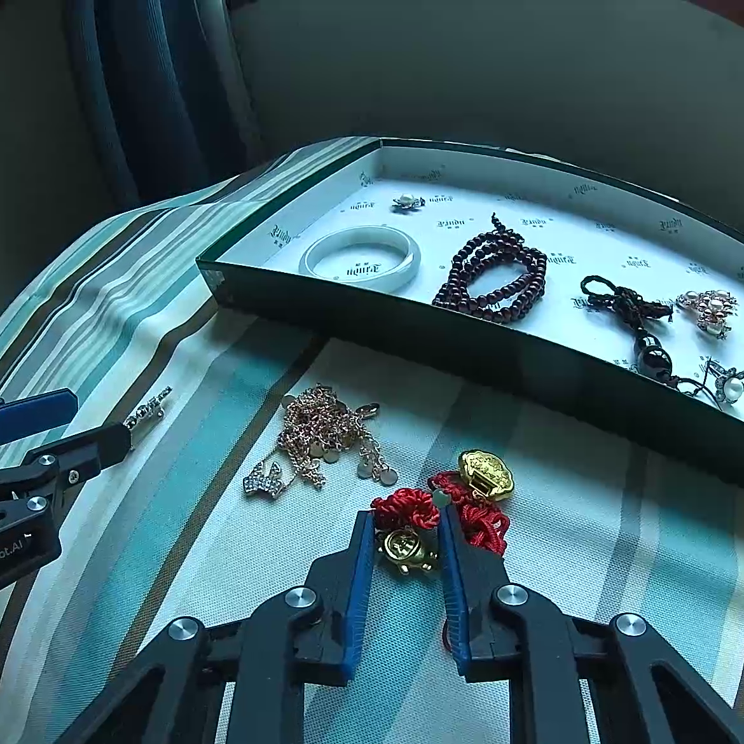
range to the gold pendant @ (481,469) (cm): 13
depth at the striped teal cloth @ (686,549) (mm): 114
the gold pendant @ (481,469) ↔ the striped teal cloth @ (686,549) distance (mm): 88
